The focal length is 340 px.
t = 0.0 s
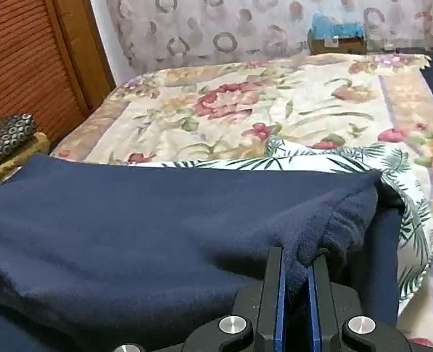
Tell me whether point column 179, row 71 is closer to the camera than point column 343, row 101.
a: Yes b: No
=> b
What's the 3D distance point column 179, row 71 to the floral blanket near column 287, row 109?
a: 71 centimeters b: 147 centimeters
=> a
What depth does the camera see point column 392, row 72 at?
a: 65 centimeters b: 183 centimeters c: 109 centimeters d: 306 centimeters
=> c
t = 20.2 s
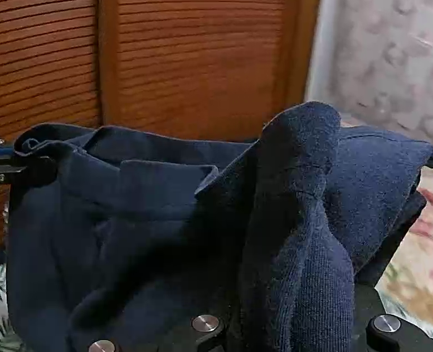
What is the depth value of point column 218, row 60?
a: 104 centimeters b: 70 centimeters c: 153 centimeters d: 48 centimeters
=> a
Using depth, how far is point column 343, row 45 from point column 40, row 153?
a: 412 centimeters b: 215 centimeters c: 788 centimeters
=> b
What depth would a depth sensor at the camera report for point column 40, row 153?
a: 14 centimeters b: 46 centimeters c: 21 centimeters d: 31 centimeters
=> c
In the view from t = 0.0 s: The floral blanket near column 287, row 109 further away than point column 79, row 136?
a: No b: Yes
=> a
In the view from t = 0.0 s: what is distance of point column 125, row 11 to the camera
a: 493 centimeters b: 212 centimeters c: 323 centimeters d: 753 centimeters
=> b
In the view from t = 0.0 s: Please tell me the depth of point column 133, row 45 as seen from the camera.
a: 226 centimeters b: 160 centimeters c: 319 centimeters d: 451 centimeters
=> a
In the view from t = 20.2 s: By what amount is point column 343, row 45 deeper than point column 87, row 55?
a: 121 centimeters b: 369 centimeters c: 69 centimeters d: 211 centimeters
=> a
